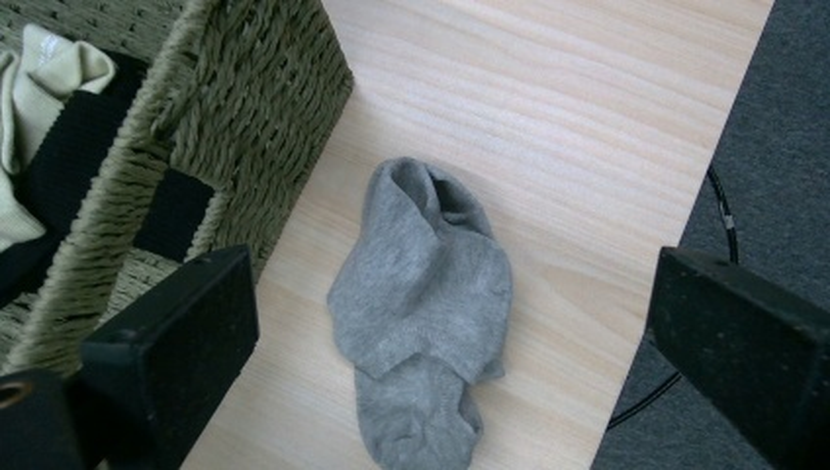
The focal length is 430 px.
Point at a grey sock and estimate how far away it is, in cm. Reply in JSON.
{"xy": [421, 288], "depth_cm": 21.2}
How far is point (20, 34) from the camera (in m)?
0.258
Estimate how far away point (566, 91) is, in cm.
22.9
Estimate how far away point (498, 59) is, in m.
0.234
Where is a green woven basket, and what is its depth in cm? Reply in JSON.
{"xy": [233, 114], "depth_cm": 15.1}
